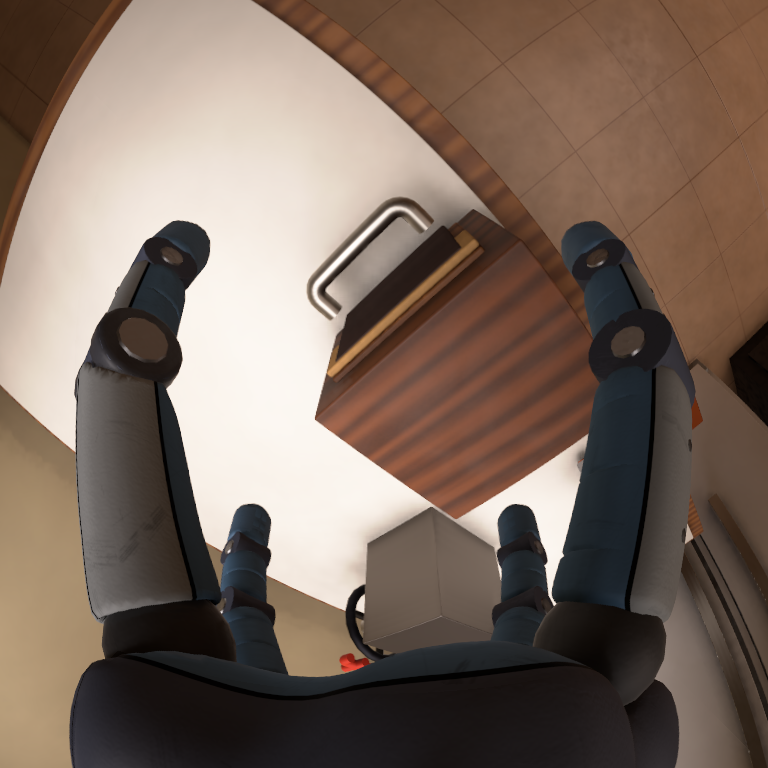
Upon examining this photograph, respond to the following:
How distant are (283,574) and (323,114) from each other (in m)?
0.683

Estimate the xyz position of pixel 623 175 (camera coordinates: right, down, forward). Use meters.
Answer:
(0.719, -0.626, 0.916)

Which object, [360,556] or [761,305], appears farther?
[761,305]

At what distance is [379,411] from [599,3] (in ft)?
4.330

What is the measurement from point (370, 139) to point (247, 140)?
10.8 cm

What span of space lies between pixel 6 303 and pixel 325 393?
0.488m

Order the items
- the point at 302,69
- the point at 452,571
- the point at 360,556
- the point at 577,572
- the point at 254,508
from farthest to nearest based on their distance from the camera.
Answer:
1. the point at 360,556
2. the point at 452,571
3. the point at 302,69
4. the point at 254,508
5. the point at 577,572

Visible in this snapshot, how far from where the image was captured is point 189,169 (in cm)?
29.4

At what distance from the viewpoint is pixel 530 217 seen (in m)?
0.332

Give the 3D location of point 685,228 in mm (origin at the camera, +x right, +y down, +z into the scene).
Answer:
(1012, -522, 979)

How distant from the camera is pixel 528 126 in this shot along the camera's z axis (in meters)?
0.870

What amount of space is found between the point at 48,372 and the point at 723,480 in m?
1.647

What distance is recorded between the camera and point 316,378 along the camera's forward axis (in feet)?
1.356

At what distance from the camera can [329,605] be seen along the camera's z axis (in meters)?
0.725

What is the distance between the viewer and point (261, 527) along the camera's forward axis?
0.520 feet

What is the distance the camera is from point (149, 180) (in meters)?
0.295

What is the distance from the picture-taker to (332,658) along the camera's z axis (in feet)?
2.252

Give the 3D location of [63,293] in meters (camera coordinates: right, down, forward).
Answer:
(-0.382, -0.108, 0.352)

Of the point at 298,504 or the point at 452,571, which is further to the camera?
the point at 298,504

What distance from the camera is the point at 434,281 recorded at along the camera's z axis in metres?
0.245

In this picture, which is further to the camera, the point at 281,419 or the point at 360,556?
the point at 360,556

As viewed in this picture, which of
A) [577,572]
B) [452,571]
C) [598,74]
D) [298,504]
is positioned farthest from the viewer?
[598,74]

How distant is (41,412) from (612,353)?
69.5cm
